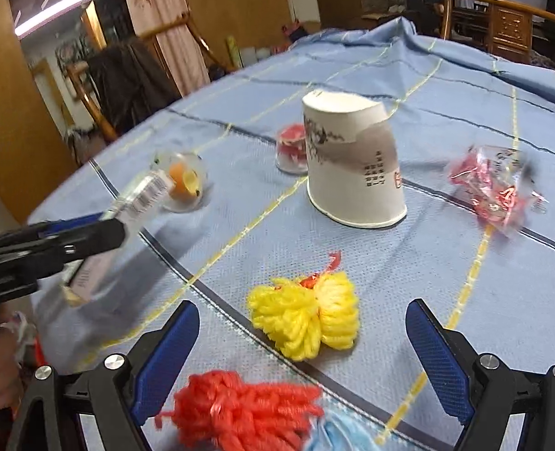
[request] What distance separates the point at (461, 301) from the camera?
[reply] Maybe 13 centimetres.
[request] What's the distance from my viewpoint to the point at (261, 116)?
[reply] Maybe 35 centimetres.
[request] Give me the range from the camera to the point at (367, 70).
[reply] Approximately 43 centimetres.
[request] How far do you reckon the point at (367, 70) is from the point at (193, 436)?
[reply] Approximately 53 centimetres.
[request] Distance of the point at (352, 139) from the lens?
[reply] The camera is 15 centimetres from the point at (352, 139).
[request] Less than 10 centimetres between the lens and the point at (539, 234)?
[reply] No.
